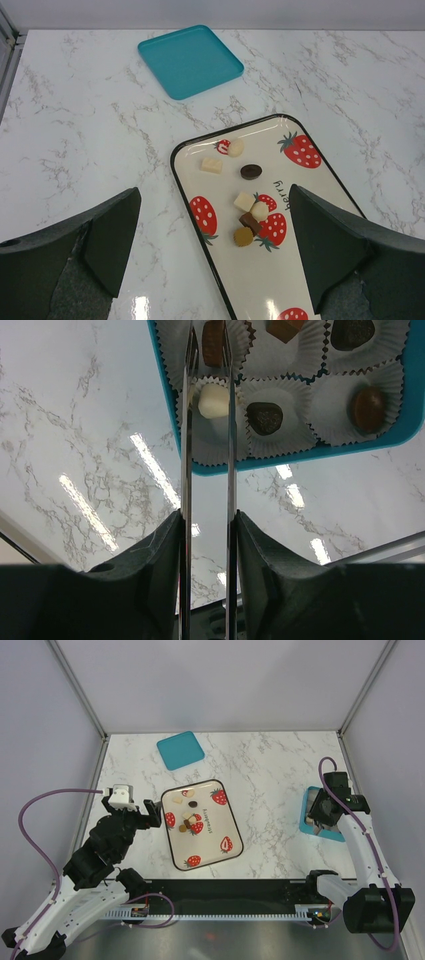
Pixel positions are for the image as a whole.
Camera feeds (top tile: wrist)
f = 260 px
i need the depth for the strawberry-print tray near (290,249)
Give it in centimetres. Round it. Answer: about 40 centimetres
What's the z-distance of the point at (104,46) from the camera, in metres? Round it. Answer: about 0.59 metres
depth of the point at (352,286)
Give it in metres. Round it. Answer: about 0.08 metres
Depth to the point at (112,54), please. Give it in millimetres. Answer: about 579 millimetres
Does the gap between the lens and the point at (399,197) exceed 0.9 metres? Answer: no
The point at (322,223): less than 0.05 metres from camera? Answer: no
